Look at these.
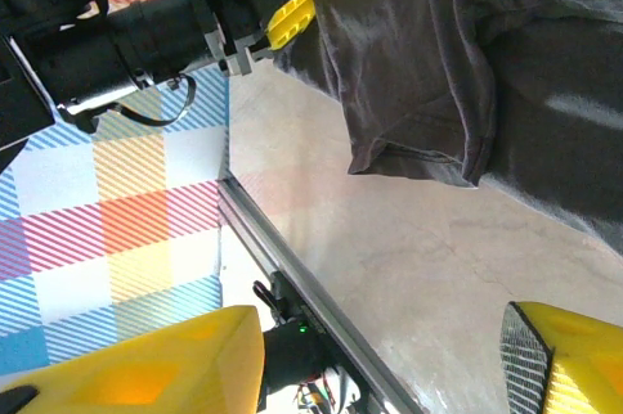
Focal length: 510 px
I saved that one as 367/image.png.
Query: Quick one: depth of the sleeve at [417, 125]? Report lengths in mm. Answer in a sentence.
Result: The estimated depth of the sleeve at [417, 125] from the camera is 314 millimetres.
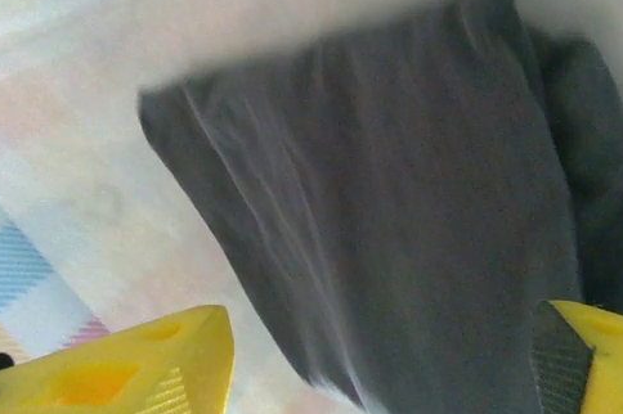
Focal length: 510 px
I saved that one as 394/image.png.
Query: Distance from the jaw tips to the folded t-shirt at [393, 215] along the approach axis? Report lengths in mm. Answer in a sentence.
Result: Only counting the approach direction, the folded t-shirt at [393, 215] is forward of the fingertip plane by 102 millimetres.
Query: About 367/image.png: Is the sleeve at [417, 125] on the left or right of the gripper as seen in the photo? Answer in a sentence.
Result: The side of the gripper that the sleeve at [417, 125] is on is the right.
